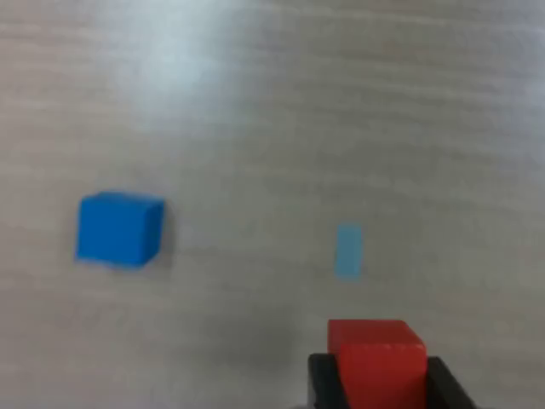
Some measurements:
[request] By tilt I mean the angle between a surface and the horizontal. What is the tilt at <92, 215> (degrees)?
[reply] 1
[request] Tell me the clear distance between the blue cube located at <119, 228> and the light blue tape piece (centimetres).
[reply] 7.3
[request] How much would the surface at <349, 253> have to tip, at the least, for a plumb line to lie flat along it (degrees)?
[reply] 89
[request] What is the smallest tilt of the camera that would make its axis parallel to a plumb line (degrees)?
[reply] 10
